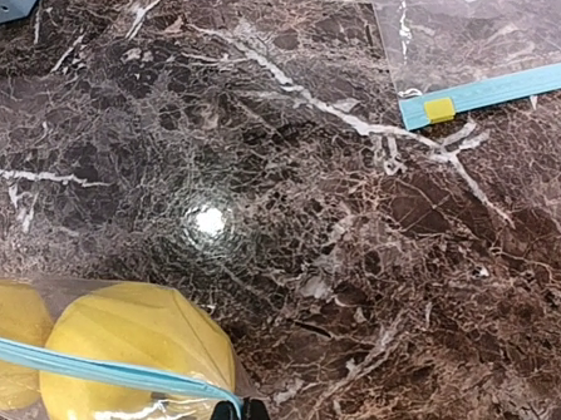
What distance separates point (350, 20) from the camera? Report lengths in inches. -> 9.4
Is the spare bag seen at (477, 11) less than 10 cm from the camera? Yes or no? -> No
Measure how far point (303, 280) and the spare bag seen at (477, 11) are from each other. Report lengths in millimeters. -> 181
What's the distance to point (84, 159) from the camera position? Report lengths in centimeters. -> 25.4
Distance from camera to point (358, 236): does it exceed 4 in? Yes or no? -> Yes
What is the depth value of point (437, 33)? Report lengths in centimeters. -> 21.9
